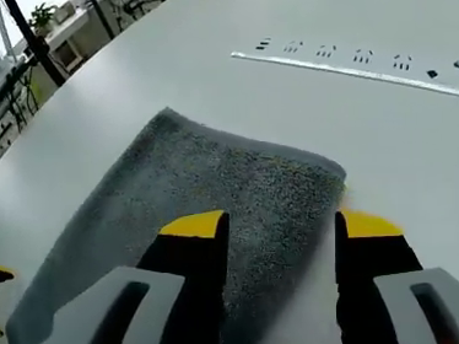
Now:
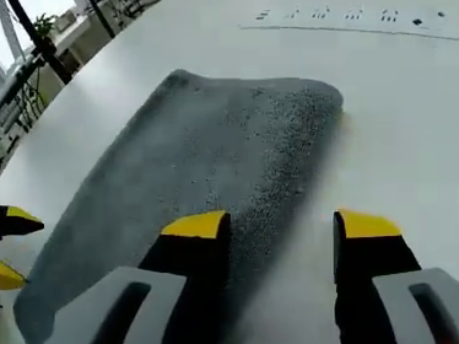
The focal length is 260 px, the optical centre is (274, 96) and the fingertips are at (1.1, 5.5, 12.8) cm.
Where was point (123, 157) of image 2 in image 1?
[113, 198]
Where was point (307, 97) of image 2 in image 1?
[307, 178]
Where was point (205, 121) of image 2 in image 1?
[198, 177]
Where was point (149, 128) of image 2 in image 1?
[137, 172]
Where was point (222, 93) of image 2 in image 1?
[215, 150]
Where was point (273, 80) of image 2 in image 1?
[270, 145]
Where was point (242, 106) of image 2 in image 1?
[234, 173]
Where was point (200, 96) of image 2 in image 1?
[192, 146]
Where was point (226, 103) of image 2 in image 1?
[219, 163]
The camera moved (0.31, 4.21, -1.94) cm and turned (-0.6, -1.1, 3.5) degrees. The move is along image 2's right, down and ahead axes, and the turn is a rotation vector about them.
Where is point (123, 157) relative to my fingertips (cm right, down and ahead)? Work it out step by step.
Match in image 1: (113, 198)
Lens distortion: too large to triangulate
Depth by eye ≈ 19.6 cm
Right of the camera ≈ -13.3 cm
Down from the camera ≈ 5.4 cm
Offset = (right, down, depth) − fingertips = (-13.3, 5.4, 19.6) − (1.1, 5.5, 12.8) = (-14.4, -0.1, 6.8) cm
Between the fingers? no
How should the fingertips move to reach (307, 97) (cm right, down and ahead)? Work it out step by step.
Match in image 1: (307, 178)
Lens distortion: small
With the camera's turn undone = (307, 178) rotated by (0.6, 1.1, -3.5) degrees = (317, 173)
Parallax in y = 173 − 97 = 76 px
Pixels from centre = 173 − 96 = 77 px
Depth = (focal length × move down − pixels from centre × move ahead) / parallax = (260 × 4.21 − 77 × (-1.94)) / 76 = (1094.6 − (-149.38)) / 76 = 1243.98 / 76 = 16.4 cm
Right of the camera = (x − centre x) × depth / focal length = (307 − 274) × 16.4 / 260 = 2.1 cm
Down from the camera = (y − centre y) × depth / focal length = (97 − 96) × 16.4 / 260 = 0.1 cm
Offset = (right, down, depth) − fingertips = (2.1, 0.1, 16.4) − (1.1, 5.5, 12.8) = (1.0, -5.4, 3.6) cm
Between the fingers? no
